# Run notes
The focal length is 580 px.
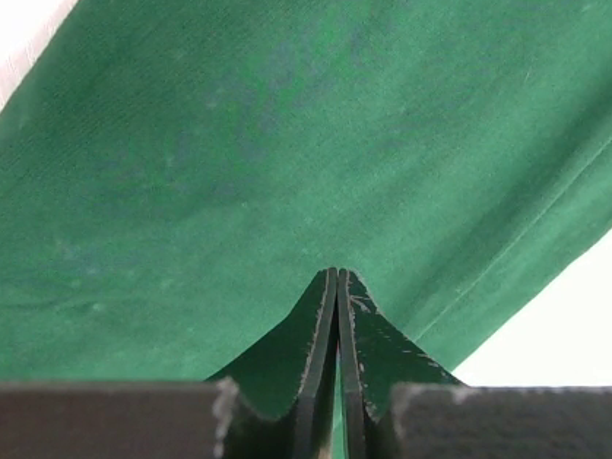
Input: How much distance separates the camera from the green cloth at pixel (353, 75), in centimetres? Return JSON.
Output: {"value_cm": 16.4}
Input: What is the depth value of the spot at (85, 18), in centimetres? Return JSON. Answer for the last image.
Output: {"value_cm": 14.2}
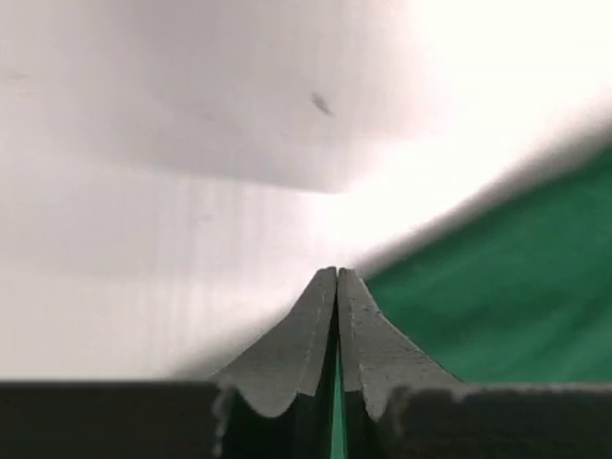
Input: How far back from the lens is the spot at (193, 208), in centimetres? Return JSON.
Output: {"value_cm": 17.6}
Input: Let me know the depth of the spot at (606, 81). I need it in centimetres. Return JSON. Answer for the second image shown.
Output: {"value_cm": 14.8}
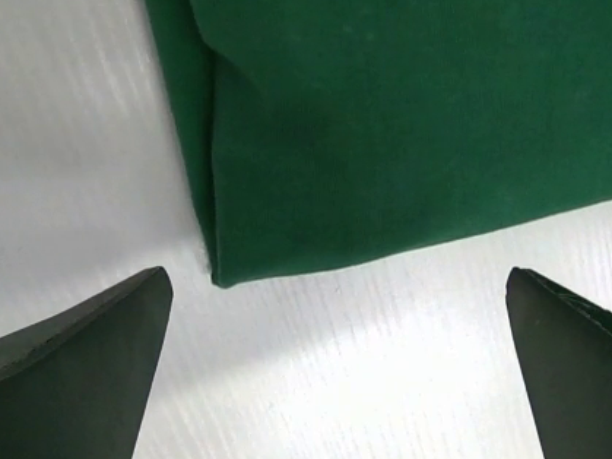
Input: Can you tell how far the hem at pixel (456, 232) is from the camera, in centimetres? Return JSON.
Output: {"value_cm": 19.3}
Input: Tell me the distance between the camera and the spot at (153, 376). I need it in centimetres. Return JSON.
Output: {"value_cm": 14.1}
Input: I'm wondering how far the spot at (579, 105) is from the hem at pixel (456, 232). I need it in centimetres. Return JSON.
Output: {"value_cm": 5.9}
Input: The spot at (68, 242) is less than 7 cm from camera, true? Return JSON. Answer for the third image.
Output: {"value": false}
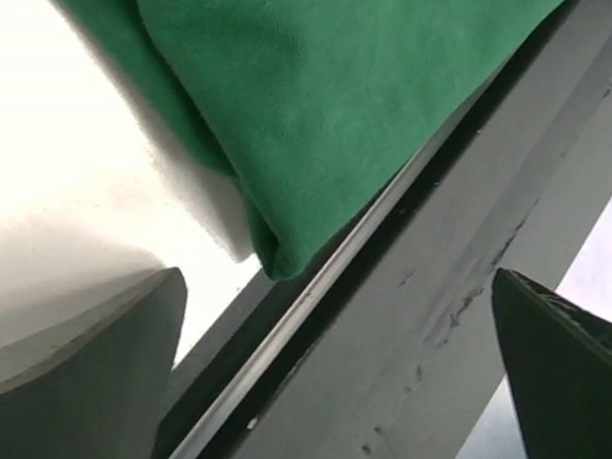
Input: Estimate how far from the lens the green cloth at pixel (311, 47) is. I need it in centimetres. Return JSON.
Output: {"value_cm": 13.3}
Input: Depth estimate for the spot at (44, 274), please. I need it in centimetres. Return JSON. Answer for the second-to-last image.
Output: {"value_cm": 17.9}
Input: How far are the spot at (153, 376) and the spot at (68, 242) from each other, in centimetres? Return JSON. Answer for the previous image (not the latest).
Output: {"value_cm": 6.0}
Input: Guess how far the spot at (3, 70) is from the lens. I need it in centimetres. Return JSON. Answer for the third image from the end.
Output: {"value_cm": 15.8}
